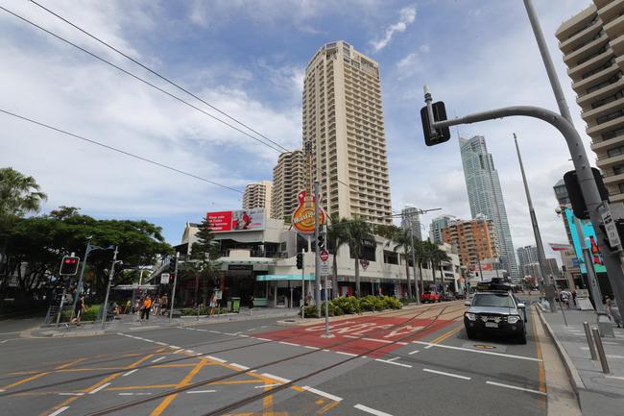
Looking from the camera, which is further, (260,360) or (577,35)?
(577,35)

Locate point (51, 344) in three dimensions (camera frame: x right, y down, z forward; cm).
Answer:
(-1104, 577, 1241)

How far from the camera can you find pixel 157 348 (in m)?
10.5

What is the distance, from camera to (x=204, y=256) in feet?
98.7

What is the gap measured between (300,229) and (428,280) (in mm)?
45104

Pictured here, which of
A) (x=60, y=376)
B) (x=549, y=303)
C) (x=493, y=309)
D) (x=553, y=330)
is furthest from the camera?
(x=549, y=303)

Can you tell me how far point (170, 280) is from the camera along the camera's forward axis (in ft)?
70.9

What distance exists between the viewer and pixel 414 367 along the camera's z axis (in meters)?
7.01

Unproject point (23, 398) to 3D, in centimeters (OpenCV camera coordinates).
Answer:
(-529, 349, 538)

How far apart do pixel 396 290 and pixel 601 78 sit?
151 ft

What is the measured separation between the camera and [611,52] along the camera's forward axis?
4272cm

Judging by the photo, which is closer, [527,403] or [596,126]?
[527,403]

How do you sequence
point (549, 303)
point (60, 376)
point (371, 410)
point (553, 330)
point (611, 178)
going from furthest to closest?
point (611, 178), point (549, 303), point (553, 330), point (60, 376), point (371, 410)

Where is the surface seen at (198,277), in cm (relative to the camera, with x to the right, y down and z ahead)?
(-1167, 709, 3005)

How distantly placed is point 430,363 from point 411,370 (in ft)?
3.00

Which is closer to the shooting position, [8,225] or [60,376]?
[60,376]

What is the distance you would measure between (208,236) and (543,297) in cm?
3685

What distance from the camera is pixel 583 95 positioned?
1843 inches

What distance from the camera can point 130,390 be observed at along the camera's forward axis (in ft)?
18.6

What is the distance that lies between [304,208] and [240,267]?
11114 mm

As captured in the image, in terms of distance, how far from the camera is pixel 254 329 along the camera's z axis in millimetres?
16141

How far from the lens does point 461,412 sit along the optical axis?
4.47 meters

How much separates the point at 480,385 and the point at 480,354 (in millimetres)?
2953
